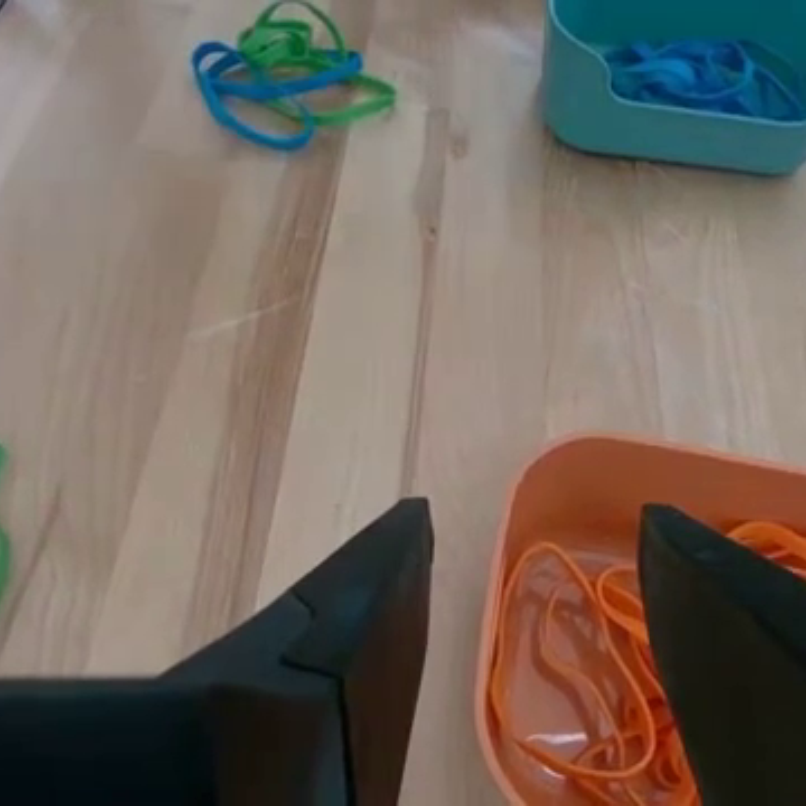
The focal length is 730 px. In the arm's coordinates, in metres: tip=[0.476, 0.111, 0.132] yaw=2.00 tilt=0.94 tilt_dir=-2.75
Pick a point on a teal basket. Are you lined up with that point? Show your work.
Teal basket: pixel (607, 124)
Where the gripper would land if lowered straight down: (497, 659)
Offset right in the picture ≈ 0.056 m
Offset up in the picture ≈ 0.247 m
Picture right, in the arm's axes = (cos(yaw), sin(yaw)) = (cos(2.00), sin(2.00)) = (-0.416, 0.909)
Picture up, in the arm's axes = (-sin(yaw), cos(yaw)) = (-0.909, -0.416)
Move = offset right × picture right + offset up × picture up = 0.056 × (-0.416, 0.909) + 0.247 × (-0.909, -0.416) = (-0.248, -0.052) m
New position = tip + move = (0.476, 0.111) + (-0.248, -0.052) = (0.228, 0.059) m
Length of the move = √((-0.248)² + (-0.052)²) = 0.253 m
Lined up (within 0.02 m)? 0.253 ≥ 0.02, so no
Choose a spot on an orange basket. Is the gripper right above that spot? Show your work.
Orange basket: pixel (596, 473)
Where the gripper would land if lowered straight down: (497, 659)
Offset right in the picture ≈ 0.031 m
Offset up in the picture ≈ 0.057 m
Picture right, in the arm's axes = (cos(yaw), sin(yaw)) = (cos(2.00), sin(2.00)) = (-0.416, 0.909)
Picture up, in the arm's axes = (-sin(yaw), cos(yaw)) = (-0.909, -0.416)
Move = offset right × picture right + offset up × picture up = 0.031 × (-0.416, 0.909) + 0.057 × (-0.909, -0.416) = (-0.065, 0.004) m
New position = tip + move = (0.476, 0.111) + (-0.065, 0.004) = (0.411, 0.115) m
Length of the move = √((-0.065)² + 0.004²) = 0.065 m
Lined up (within 0.02 m)? 0.065 ≥ 0.02, so no
